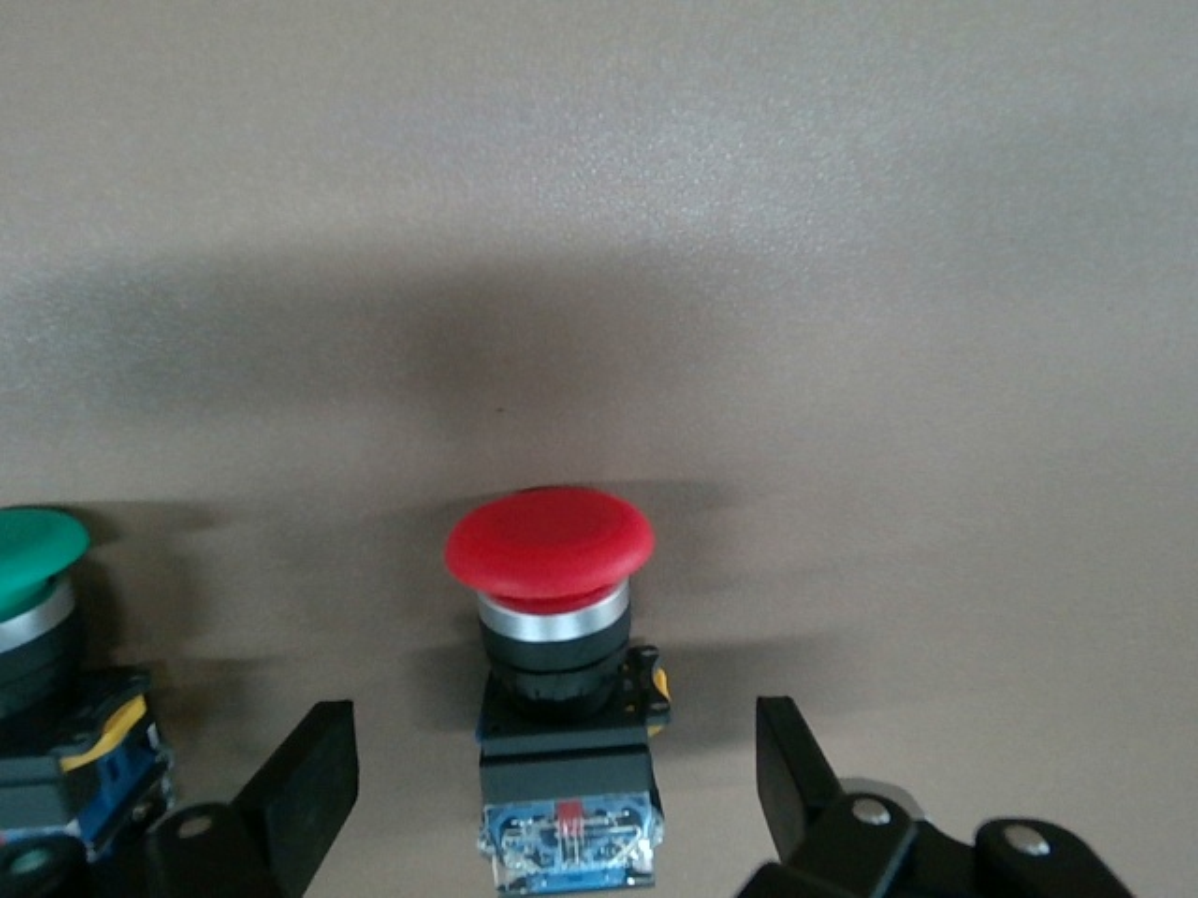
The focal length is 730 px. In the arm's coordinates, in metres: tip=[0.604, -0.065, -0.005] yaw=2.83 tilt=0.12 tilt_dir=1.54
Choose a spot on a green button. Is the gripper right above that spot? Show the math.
Green button: at (42, 638)
Where the gripper would land: (555, 715)
Offset right in the image ≈ -0.096 m
Offset up in the image ≈ 0.032 m
Image right, in the arm's axes = (cos(yaw), sin(yaw)) = (cos(2.83), sin(2.83)) = (-0.952, 0.307)
Image up, in the arm's axes = (-sin(yaw), cos(yaw)) = (-0.307, -0.952)
Move = offset right × image right + offset up × image up = -0.096 × (-0.952, 0.307) + 0.032 × (-0.307, -0.952) = (0.082, -0.060) m
Target = tip + move = (0.604, -0.065) + (0.082, -0.060) = (0.686, -0.125) m
Length of the move = √(0.082² + (-0.060)²) = 0.102 m
Lined up (within 0.02 m)? 0.102 ≥ 0.02, so no
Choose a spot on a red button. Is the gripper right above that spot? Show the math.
Red button: at (547, 646)
Where the gripper would land: (555, 715)
Offset right in the image ≈ -0.001 m
Offset up in the image ≈ 0.028 m
Image right, in the arm's axes = (cos(yaw), sin(yaw)) = (cos(2.83), sin(2.83)) = (-0.952, 0.307)
Image up, in the arm's axes = (-sin(yaw), cos(yaw)) = (-0.307, -0.952)
Move = offset right × image right + offset up × image up = -0.001 × (-0.952, 0.307) + 0.028 × (-0.307, -0.952) = (-0.008, -0.027) m
Target = tip + move = (0.604, -0.065) + (-0.008, -0.027) = (0.596, -0.092) m
Length of the move = √((-0.008)² + (-0.027)²) = 0.028 m
Lined up (within 0.02 m)? 0.028 ≥ 0.02, so no
